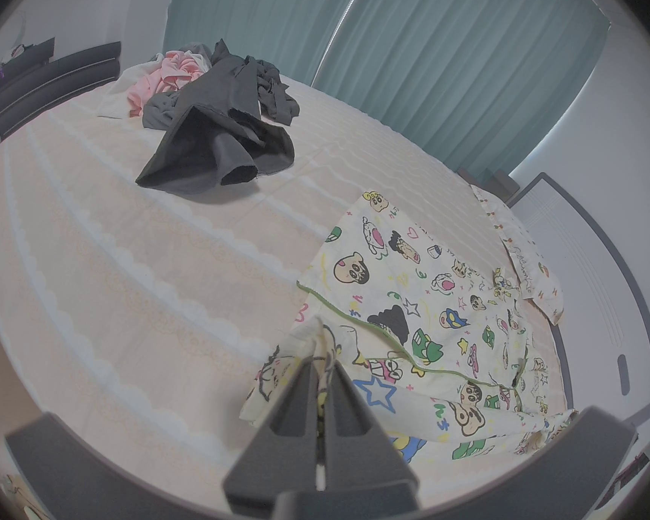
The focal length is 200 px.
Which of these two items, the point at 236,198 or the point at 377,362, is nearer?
the point at 377,362

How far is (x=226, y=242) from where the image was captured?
0.581 feet

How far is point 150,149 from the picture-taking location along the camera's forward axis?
0.654ft

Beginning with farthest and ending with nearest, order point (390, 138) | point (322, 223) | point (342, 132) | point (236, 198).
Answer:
1. point (390, 138)
2. point (342, 132)
3. point (322, 223)
4. point (236, 198)

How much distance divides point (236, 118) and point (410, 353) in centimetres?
36.9

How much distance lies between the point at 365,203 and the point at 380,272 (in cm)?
12.6

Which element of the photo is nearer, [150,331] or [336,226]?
[150,331]

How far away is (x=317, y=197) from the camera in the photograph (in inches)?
10.80

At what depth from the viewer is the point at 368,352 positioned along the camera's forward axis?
16.6 cm

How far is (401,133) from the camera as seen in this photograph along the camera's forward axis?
4.103ft

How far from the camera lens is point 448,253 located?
33.5 centimetres

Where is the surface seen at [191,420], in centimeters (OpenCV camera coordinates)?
(-8.7, 10.7, 9.0)

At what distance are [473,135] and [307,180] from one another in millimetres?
1606

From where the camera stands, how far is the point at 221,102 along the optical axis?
21.2 centimetres

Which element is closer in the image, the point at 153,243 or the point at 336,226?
the point at 153,243

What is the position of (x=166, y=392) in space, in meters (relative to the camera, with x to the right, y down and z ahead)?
(-0.106, 0.090, 0.093)

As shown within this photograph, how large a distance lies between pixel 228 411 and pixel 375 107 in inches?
64.81

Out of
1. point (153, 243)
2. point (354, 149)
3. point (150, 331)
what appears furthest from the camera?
point (354, 149)

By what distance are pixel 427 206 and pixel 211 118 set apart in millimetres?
479

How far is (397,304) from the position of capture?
21.2cm

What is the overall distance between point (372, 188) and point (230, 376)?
0.373m

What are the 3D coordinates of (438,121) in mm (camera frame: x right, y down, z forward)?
(822, -992, 1103)

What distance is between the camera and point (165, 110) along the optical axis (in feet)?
0.701
